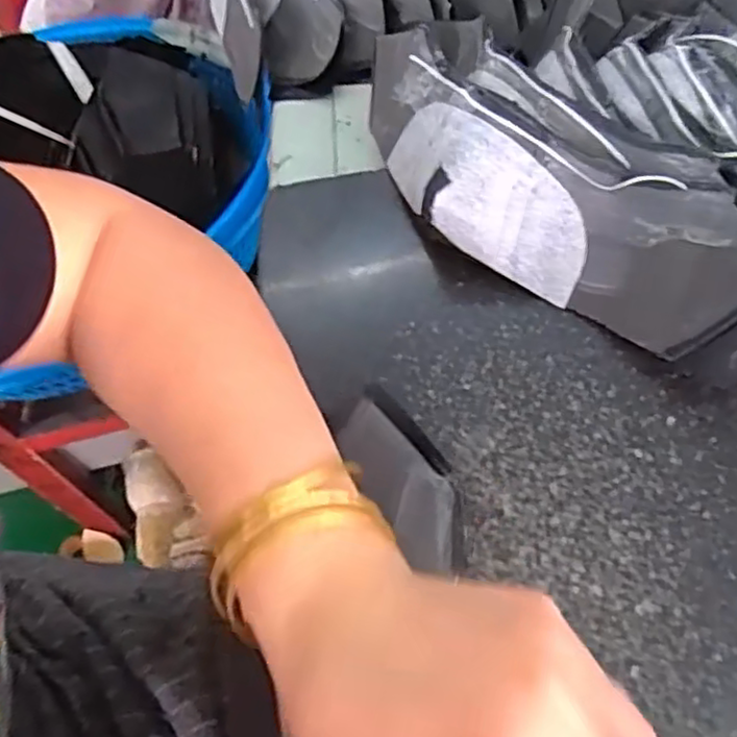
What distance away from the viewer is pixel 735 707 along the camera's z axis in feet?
0.753

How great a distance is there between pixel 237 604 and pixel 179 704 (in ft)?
0.505

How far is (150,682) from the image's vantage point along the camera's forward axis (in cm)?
37.7

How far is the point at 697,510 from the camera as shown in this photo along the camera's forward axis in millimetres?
266

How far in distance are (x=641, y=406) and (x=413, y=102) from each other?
22.3 centimetres

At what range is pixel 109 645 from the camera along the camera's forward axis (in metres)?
0.396

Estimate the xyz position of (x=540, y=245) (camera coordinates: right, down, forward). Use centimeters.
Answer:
(8.9, -6.3, 32.9)

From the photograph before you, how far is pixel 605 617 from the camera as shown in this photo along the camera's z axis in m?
0.256

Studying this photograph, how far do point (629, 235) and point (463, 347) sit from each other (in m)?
0.097

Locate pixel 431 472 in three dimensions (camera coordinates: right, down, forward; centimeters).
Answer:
(3.0, 4.1, 29.0)

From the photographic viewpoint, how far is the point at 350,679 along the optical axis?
20.3cm

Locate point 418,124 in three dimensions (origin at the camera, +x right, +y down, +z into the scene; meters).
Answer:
(0.033, -0.140, 0.382)

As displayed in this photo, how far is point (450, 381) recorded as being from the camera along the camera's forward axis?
1.070 feet

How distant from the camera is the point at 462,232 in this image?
343 millimetres

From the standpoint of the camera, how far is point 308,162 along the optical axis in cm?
49.2
